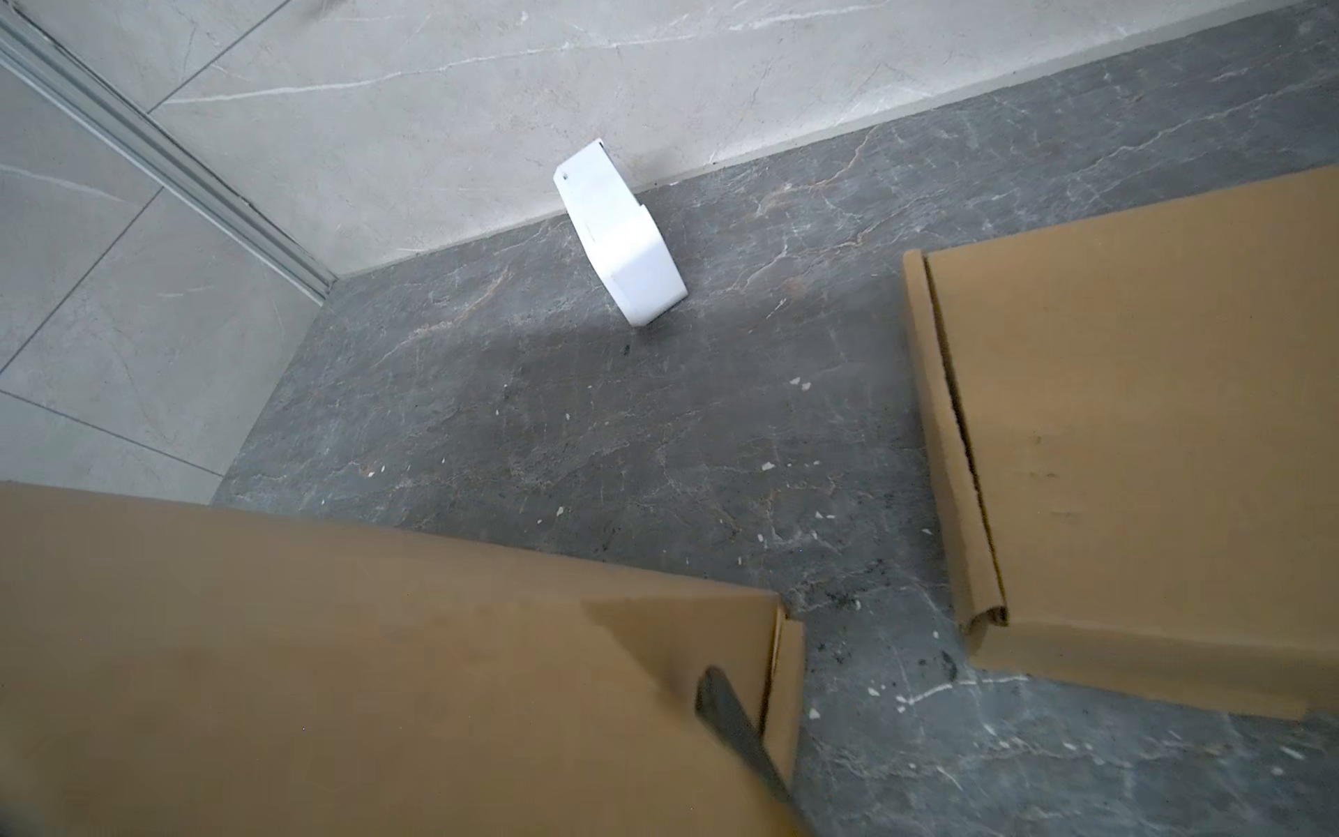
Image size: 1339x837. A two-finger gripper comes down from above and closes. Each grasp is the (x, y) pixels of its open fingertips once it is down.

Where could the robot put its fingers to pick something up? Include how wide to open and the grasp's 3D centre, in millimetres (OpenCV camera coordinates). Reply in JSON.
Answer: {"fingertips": [[577, 254], [652, 202]], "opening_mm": 66, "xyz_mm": [-18, -132, 348]}

